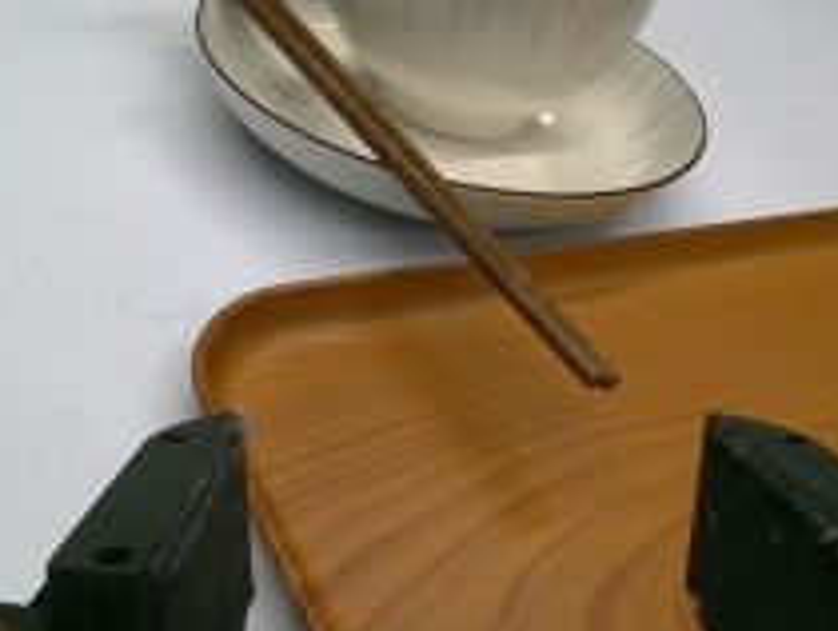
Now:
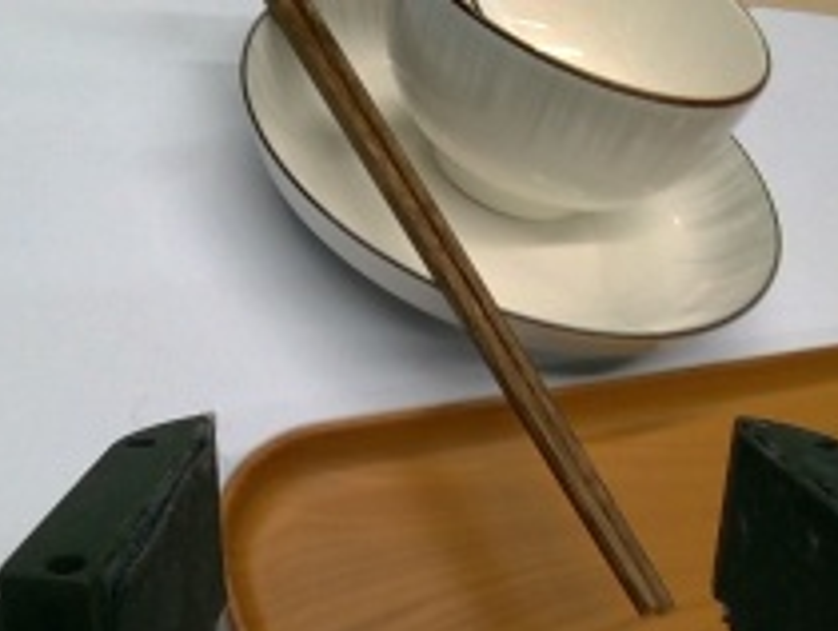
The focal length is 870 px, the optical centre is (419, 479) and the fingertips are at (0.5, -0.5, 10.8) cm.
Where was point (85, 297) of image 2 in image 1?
[75, 218]
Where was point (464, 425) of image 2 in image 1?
[428, 282]
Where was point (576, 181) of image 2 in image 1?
[509, 83]
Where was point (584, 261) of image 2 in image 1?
[531, 166]
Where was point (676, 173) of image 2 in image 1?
[596, 59]
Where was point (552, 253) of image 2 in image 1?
[501, 162]
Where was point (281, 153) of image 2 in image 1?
[245, 89]
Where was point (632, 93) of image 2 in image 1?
out of view
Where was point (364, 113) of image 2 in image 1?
[313, 50]
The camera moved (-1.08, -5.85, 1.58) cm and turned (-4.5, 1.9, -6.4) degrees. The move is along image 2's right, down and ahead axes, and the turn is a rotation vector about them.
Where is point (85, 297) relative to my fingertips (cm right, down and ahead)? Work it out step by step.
In image 1: (75, 218)
Lens distortion: small
With the camera's turn undone = (75, 218) rotated by (4.5, -1.9, 6.4) degrees = (67, 97)
Shift in y = 97 - 297 = -200 px
Pixels from centre = 97 - 479 = -382 px
Depth = (focal length * move down - pixels from centre * move ahead) / shift = (870 * (-5.85) - (-382) * 1.58) / (-200) = (-5089.5 - (-603.56)) / (-200) = -4485.94 / (-200) = 22.4 cm
Right of the camera = (x - centre x) * depth / focal length = (85 - 419) * 22.4 / 870 = -8.6 cm
Down from the camera = (y - centre y) * depth / focal length = (297 - 479) * 22.4 / 870 = -4.7 cm
Offset = (right, down, depth) - fingertips = (-8.6, -4.7, 22.4) - (0.5, -0.5, 10.8) = (-9.1, -4.2, 11.6) cm
Between the fingers? no
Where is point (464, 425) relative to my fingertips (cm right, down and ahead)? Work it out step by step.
In image 1: (428, 282)
Lens distortion: small
With the camera's turn undone = (428, 282) rotated by (4.5, -1.9, 6.4) degrees = (425, 210)
Shift in y = 210 - 425 = -215 px
Pixels from centre = 210 - 479 = -269 px
Depth = (focal length * move down - pixels from centre * move ahead) / shift = (870 * (-5.85) - (-269) * 1.58) / (-215) = (-5089.5 - (-425.02)) / (-215) = -4664.48 / (-215) = 21.7 cm
Right of the camera = (x - centre x) * depth / focal length = (464 - 419) * 21.7 / 870 = 1.1 cm
Down from the camera = (y - centre y) * depth / focal length = (425 - 479) * 21.7 / 870 = -1.3 cm
Offset = (right, down, depth) - fingertips = (1.1, -1.3, 21.7) - (0.5, -0.5, 10.8) = (0.6, -0.8, 10.9) cm
Between the fingers? no
